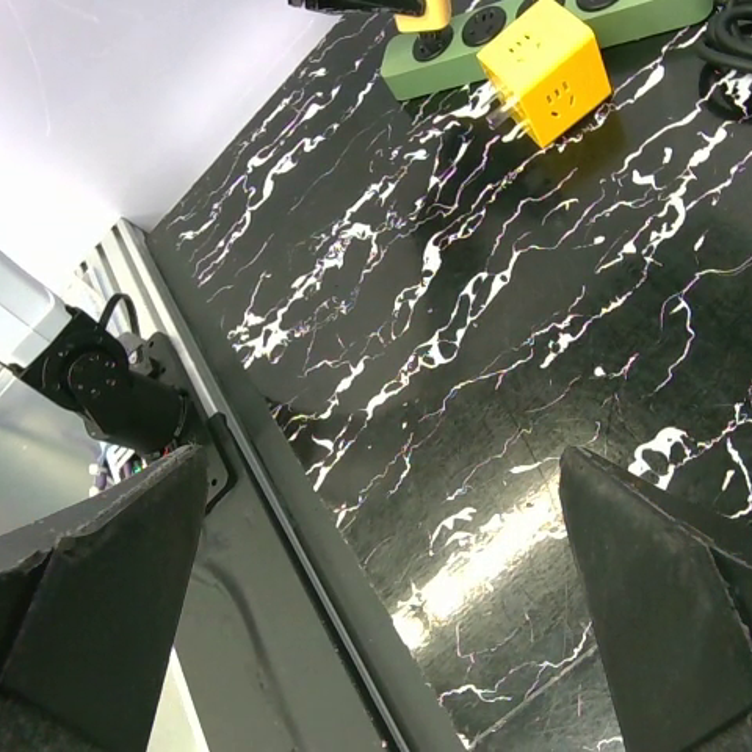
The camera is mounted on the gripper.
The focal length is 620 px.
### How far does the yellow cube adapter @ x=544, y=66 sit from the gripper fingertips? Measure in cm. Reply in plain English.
About 33.9 cm from the yellow cube adapter @ x=544, y=66.

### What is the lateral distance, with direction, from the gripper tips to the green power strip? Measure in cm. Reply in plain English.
16.5 cm right.

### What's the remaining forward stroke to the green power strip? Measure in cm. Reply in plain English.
Close to 37.6 cm.

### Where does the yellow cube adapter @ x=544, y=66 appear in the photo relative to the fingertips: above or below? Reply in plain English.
In the photo, the yellow cube adapter @ x=544, y=66 is above the fingertips.

